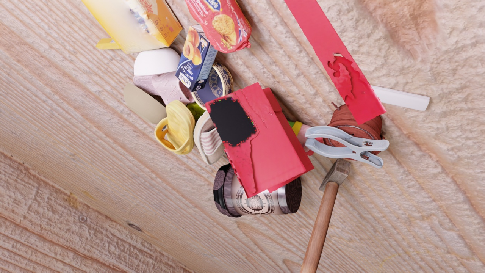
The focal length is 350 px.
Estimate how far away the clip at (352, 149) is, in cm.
72.0
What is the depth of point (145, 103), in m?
0.94
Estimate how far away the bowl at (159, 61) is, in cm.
78.9
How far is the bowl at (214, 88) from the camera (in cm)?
79.0
